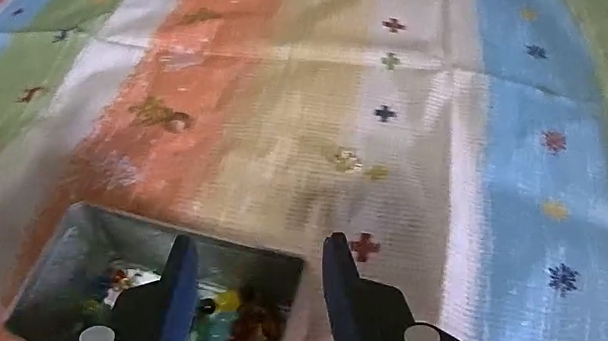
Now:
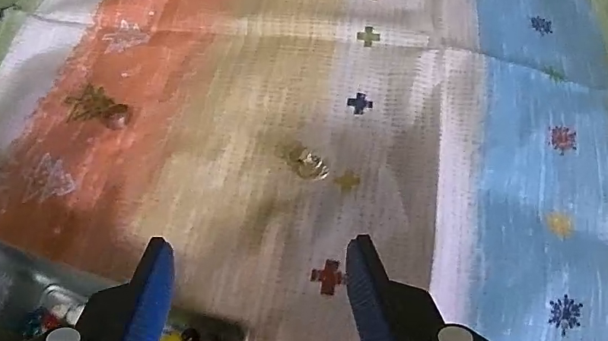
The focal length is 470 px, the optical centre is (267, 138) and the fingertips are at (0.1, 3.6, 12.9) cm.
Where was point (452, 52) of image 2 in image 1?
[460, 73]
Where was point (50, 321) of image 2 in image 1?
[121, 280]
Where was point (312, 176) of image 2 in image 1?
[346, 170]
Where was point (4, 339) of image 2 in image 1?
[69, 305]
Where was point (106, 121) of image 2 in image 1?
[167, 126]
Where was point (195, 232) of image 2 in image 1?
[249, 213]
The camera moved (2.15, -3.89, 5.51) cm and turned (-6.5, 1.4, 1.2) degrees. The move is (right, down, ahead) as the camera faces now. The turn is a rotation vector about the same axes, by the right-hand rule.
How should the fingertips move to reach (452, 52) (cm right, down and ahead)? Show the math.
Same point in image 1: (460, 73)
Lens distortion: significant, but it mostly cancels in the depth
Without the rotation = (460, 73) rotated by (6.5, -1.4, -1.2) degrees = (449, 14)
Disparity in y = 14 - 52 = -38 px
Pixels from centre = 14 - 138 = -124 px
Depth = (focal length * move down - pixels from centre * move ahead) / disparity = (470 * (-3.89) - (-124) * 5.51) / (-38) = (-1828.3 - (-683.24)) / (-38) = -1145.06 / (-38) = 30.1 cm
Right of the camera: about 12.7 cm
Down from the camera: about -6.0 cm
Offset = (right, down, depth) - fingertips = (12.7, -6.0, 30.1) - (0.1, 3.6, 12.9) = (12.6, -9.6, 17.2) cm
Between the fingers? no
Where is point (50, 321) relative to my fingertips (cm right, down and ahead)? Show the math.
Same point in image 1: (121, 280)
Lens distortion: too large to triangulate
Estimated depth: about 22.6 cm
Right of the camera: about -12.1 cm
Down from the camera: about 10.2 cm
Offset = (right, down, depth) - fingertips = (-12.1, 10.2, 22.6) - (0.1, 3.6, 12.9) = (-12.2, 6.6, 9.7) cm
Between the fingers? no
